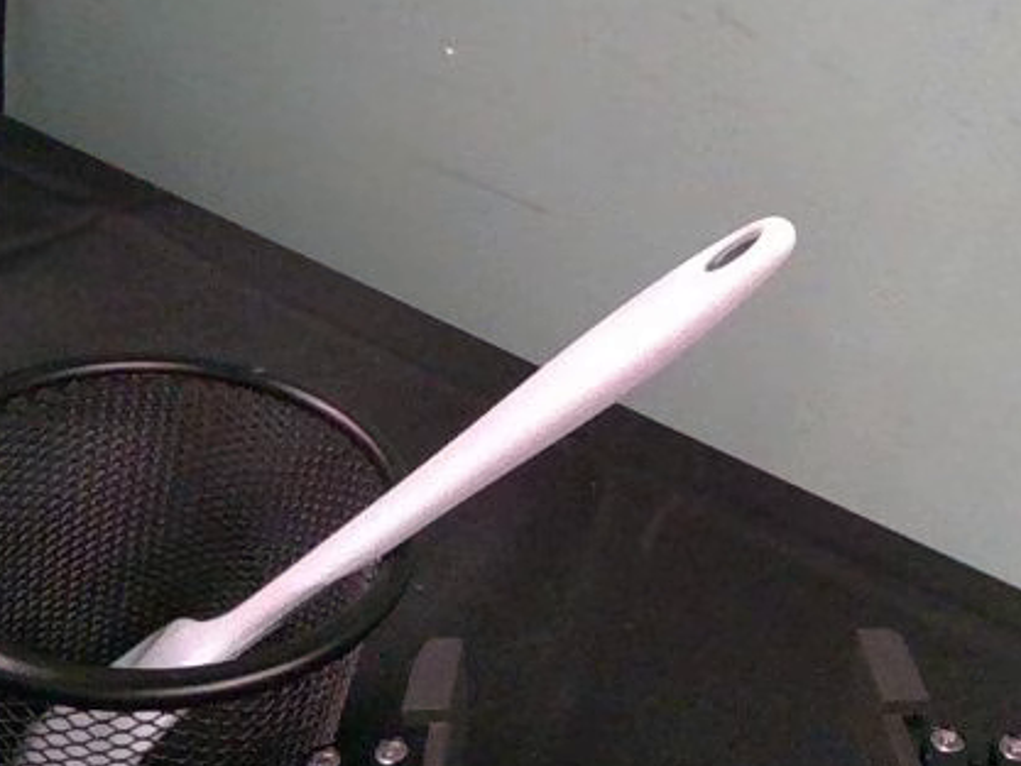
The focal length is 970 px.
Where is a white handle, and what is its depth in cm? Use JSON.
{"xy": [647, 334], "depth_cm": 15.9}
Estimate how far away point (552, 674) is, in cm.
30.5
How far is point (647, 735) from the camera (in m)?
0.295
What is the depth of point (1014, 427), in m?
0.723
